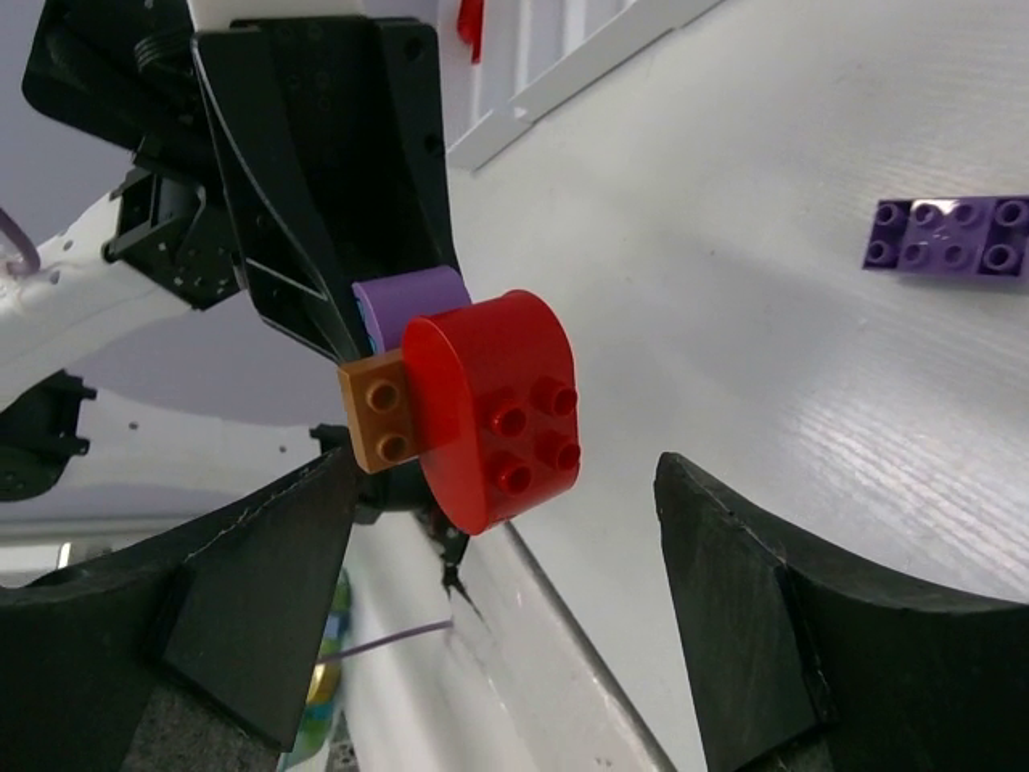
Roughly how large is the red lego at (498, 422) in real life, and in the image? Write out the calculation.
Actual size ~ 5.2 cm
Edge pixels: (476, 305), (516, 513)
Size in pixels = sqrt((516 - 476)**2 + (513 - 305)**2) = 212 px
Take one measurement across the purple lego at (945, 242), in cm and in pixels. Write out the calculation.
Actual size ~ 3.1 cm
Edge pixels: (945, 275), (947, 199)
Size in pixels = sqrt((947 - 945)**2 + (275 - 199)**2) = 76 px
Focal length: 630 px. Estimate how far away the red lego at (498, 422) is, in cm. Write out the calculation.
Depth = focal length * actual size / size in pixels = 630 * 5.2 / 212 = 15.5 cm
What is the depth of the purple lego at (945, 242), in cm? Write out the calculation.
Depth = focal length * actual size / size in pixels = 630 * 3.1 / 76 = 25.7 cm
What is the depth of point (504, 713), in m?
0.552
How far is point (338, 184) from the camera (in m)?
0.231
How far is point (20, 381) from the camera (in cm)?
37.1
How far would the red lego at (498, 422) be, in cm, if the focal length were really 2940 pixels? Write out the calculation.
Depth = focal length * actual size / size in pixels = 2940 * 5.2 / 212 = 72.1 cm
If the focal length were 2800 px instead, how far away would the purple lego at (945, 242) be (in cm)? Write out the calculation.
Depth = focal length * actual size / size in pixels = 2800 * 3.1 / 76 = 114.2 cm
